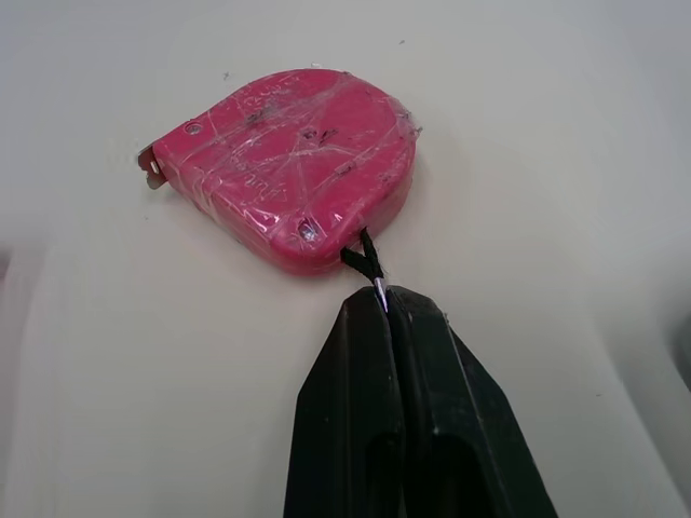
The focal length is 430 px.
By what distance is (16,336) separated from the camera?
11.3 centimetres

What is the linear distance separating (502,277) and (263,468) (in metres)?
0.07

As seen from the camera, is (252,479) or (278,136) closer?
(252,479)

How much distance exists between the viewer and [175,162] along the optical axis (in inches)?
4.52

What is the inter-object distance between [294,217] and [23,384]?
8.1cm

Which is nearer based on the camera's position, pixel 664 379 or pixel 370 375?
pixel 370 375

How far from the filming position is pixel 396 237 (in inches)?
4.80

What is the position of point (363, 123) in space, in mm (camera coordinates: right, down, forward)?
(4, -38, 116)

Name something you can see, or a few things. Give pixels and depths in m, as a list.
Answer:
- tape measure (285,173): 0.108 m

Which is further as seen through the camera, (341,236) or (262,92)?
(262,92)

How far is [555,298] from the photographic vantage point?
10.4cm

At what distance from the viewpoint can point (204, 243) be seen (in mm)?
125

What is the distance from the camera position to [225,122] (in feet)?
0.40

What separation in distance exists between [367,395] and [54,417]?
8.5cm

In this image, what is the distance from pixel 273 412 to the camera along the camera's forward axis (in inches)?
3.83

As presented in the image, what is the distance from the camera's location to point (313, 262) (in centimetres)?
10.1

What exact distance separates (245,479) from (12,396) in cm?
6.5

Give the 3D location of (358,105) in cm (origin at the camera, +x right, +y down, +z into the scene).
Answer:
(0.3, -4.4, 12.0)
